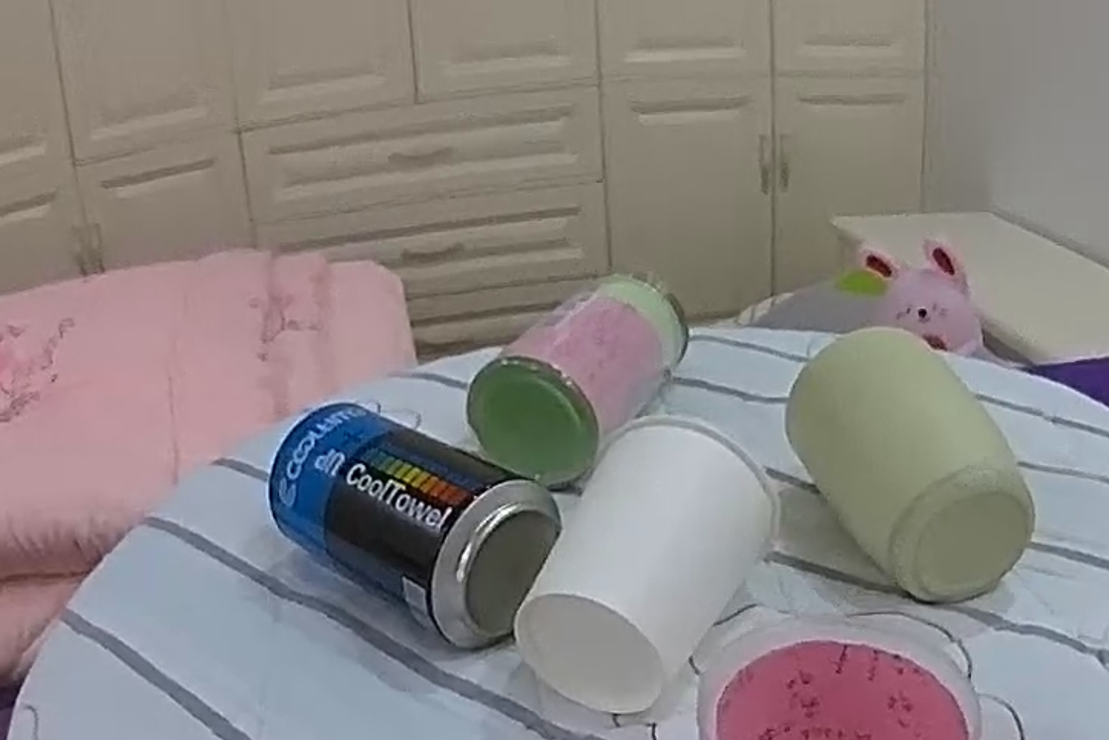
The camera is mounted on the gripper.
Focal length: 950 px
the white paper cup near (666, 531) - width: 2.4 inches
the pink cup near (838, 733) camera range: 9.6 inches
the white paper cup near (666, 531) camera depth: 11.7 inches
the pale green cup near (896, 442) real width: 2.7 inches
